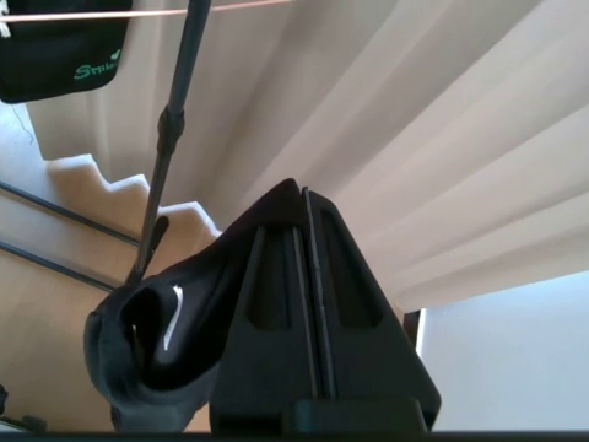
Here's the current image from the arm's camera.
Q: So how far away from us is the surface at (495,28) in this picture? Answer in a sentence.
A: Along the camera's viewing axis, the surface at (495,28) is 57.0 cm out.
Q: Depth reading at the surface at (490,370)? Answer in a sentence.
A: The range from the camera to the surface at (490,370) is 111.0 cm.
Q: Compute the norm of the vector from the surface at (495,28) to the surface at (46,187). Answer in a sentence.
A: The vector from the surface at (495,28) to the surface at (46,187) has a length of 126.2 cm.
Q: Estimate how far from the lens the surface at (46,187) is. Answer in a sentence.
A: The surface at (46,187) sits 121.5 cm from the camera.
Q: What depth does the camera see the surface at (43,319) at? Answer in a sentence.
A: From where the picture was taken, the surface at (43,319) is about 108.8 cm away.
